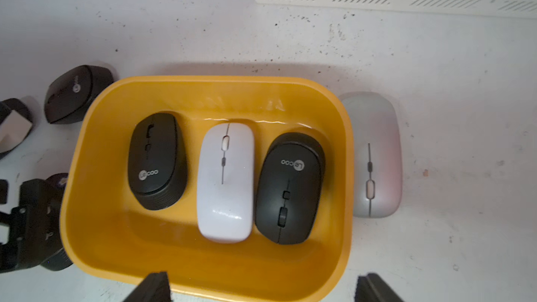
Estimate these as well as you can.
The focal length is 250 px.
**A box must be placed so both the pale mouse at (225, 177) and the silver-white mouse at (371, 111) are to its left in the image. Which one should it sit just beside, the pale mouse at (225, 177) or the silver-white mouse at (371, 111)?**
the silver-white mouse

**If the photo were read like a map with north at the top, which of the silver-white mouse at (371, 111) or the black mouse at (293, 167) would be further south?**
the black mouse

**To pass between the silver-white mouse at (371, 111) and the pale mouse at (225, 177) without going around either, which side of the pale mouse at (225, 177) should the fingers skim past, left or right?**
right

